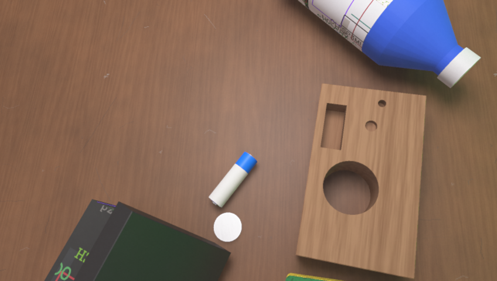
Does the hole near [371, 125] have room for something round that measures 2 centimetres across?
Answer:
No.
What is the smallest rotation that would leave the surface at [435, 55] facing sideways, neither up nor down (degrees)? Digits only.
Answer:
38
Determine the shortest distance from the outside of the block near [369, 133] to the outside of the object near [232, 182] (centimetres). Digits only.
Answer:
4
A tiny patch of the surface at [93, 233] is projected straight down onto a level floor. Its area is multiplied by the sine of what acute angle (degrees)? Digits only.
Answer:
90
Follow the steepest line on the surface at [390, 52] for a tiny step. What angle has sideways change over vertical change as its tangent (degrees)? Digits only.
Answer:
14
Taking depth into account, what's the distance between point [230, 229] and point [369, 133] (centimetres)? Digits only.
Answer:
14
